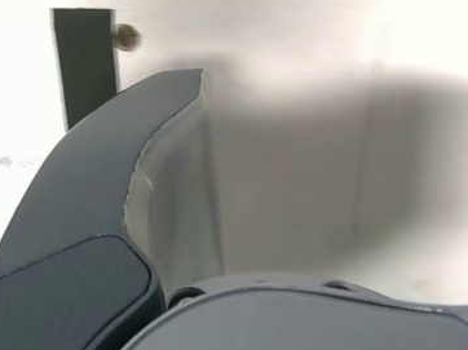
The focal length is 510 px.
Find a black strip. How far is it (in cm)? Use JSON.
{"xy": [82, 29], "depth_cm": 16.8}
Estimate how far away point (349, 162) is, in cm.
19.4
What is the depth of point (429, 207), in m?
0.20
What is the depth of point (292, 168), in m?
0.19
